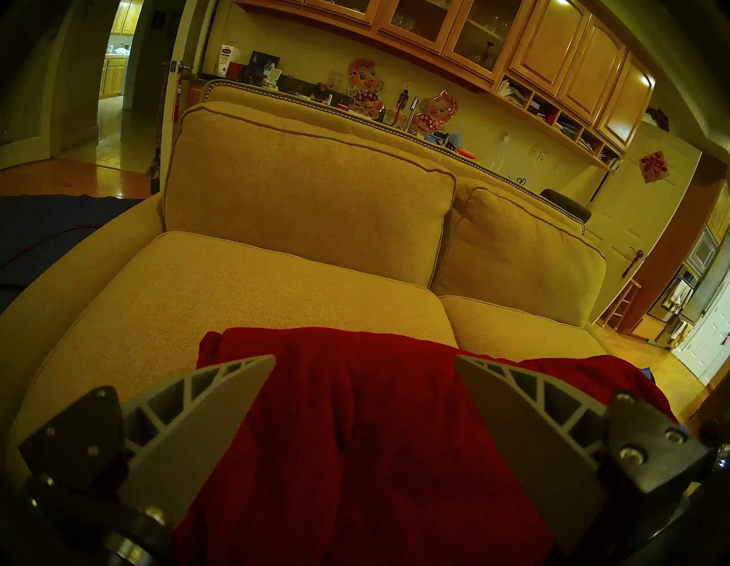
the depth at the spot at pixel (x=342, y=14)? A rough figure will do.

132 cm

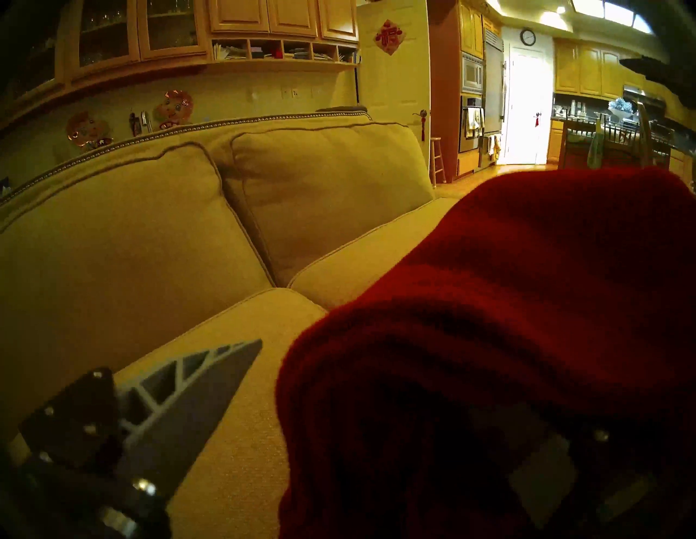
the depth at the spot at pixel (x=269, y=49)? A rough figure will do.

161 cm

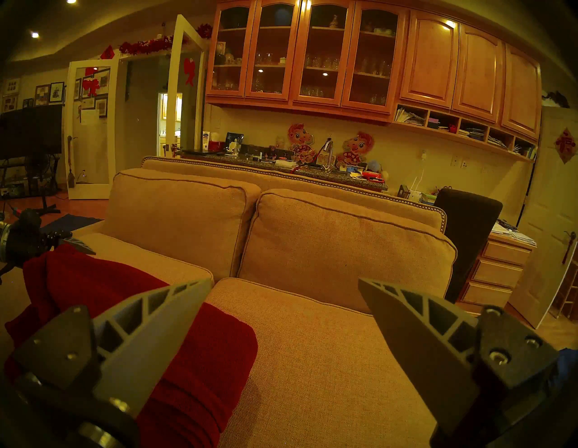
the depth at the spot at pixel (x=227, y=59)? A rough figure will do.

189 cm

